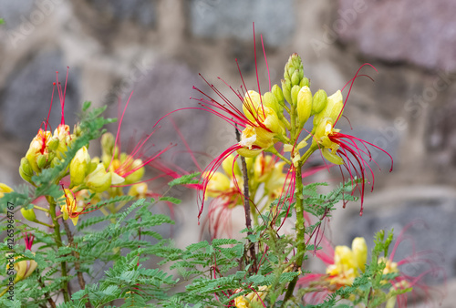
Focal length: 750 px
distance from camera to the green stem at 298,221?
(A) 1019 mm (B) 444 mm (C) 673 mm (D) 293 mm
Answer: (B)
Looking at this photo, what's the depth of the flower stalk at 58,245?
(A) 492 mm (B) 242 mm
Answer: (A)
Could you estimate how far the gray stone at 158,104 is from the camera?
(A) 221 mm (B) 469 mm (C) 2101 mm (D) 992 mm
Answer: (D)
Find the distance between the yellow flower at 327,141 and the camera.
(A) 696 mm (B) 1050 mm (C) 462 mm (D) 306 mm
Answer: (C)
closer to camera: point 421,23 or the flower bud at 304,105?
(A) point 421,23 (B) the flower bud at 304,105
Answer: (B)
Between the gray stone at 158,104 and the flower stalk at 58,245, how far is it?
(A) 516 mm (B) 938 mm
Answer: (A)
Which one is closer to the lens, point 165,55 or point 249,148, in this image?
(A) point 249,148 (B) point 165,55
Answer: (A)
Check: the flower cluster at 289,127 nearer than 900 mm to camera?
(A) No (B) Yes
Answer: (B)
